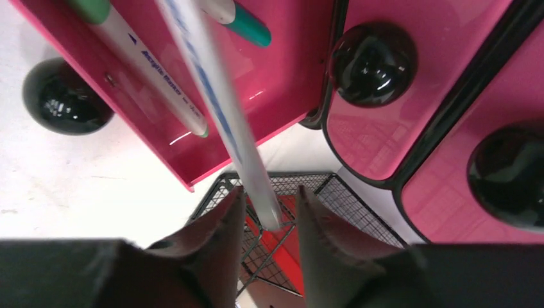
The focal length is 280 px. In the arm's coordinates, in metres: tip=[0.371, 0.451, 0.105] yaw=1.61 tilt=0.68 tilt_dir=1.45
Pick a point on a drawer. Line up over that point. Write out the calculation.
Drawer: pixel (282, 70)
Going straight down, the gripper lands at: (206, 117)
Error right in the picture: about 0.062 m
Error up in the picture: about 0.007 m
Picture right, in the arm's axes = (cos(yaw), sin(yaw)) = (cos(1.61), sin(1.61)) = (-0.039, 0.999)
Picture up, in the arm's axes = (-sin(yaw), cos(yaw)) = (-0.999, -0.039)
Move = error right * picture right + error up * picture up = 0.062 * (-0.039, 0.999) + 0.007 * (-0.999, -0.039) = (-0.009, 0.062) m
Target = tip + move = (0.371, 0.451) + (-0.009, 0.062) = (0.362, 0.513) m
Length of the move = sqrt((-0.009)^2 + 0.062^2) = 0.063 m
Already lined up (within 0.02 m)? 0.063 >= 0.02, so no
